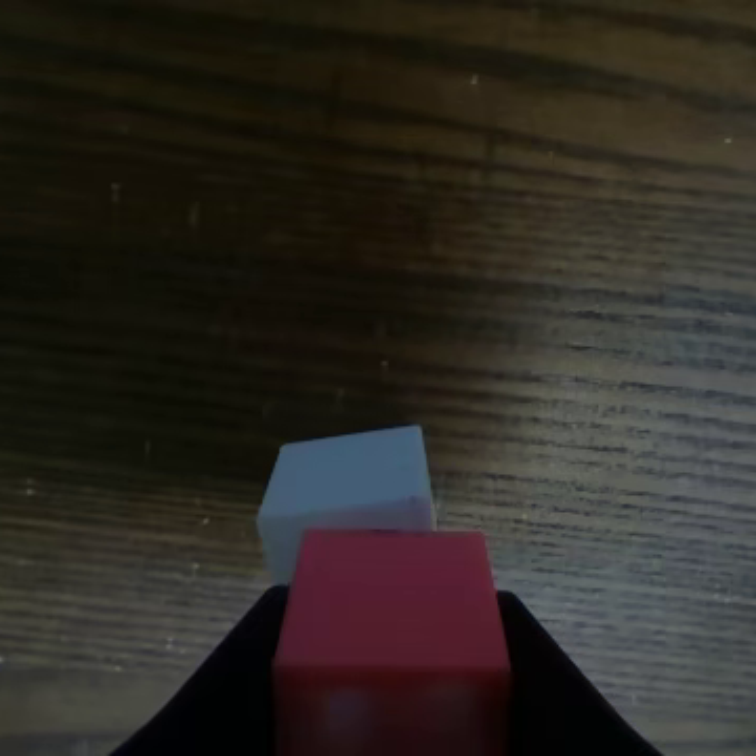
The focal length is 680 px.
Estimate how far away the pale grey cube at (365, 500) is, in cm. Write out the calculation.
True span ≈ 2.7 cm
Edges: (258, 517), (430, 491)
Span in the image = √((430 - 258)² + (517 - 491)²) = 174 px
Distance from the camera = focal length · true span / span in the image = 680 · 2.7 / 174 = 10.6 cm
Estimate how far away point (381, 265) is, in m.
0.114
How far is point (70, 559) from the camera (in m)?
0.132
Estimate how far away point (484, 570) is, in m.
0.088
